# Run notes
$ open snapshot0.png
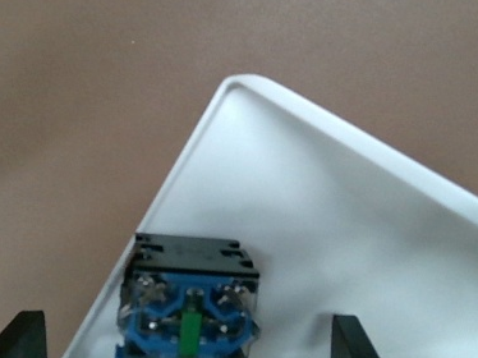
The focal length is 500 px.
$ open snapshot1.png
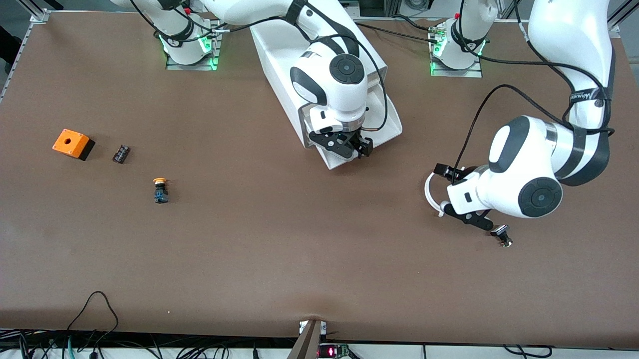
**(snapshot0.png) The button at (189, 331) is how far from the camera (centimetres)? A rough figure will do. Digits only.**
17

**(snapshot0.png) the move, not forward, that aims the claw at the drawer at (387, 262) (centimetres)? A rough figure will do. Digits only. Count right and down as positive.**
[8, -1]

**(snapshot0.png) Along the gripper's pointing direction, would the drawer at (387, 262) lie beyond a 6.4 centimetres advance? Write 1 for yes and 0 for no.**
0

